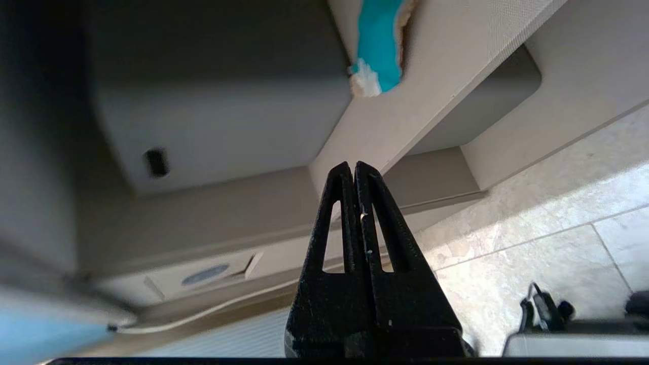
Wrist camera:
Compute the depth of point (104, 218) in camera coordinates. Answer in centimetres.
50.6 centimetres
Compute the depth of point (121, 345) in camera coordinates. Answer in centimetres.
86.9 centimetres
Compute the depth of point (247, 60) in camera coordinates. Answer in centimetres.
39.4 centimetres
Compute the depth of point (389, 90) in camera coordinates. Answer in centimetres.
37.4 centimetres
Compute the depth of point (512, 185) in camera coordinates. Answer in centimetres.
73.1 centimetres
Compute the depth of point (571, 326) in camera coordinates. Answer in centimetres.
46.8 centimetres
